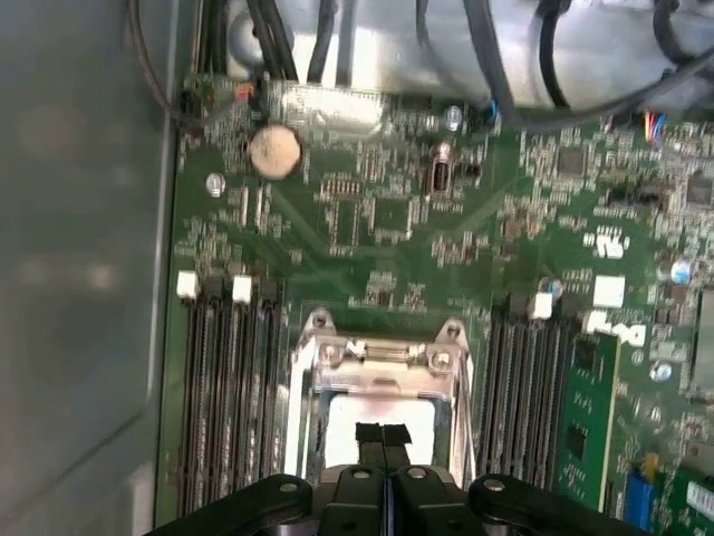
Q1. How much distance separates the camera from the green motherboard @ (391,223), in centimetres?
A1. 18.5 cm.

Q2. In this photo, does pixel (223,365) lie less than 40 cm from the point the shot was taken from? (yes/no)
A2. Yes.

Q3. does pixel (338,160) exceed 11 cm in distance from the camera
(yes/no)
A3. Yes.

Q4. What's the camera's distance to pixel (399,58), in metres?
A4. 0.197 m.

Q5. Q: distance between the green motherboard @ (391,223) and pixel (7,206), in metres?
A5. 0.128 m.

